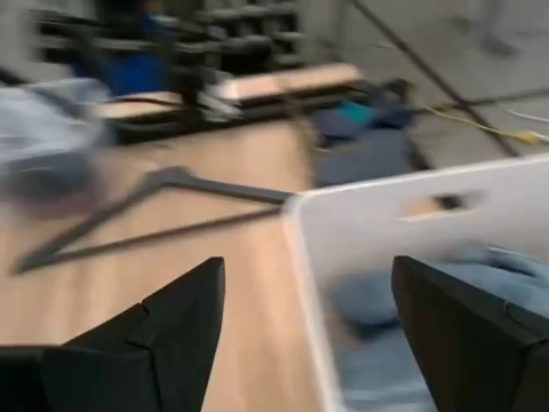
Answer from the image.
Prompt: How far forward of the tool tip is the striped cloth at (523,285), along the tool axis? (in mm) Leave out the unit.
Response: 196

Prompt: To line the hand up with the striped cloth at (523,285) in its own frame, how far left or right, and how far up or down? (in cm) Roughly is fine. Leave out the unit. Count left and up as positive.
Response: [-22, -13]

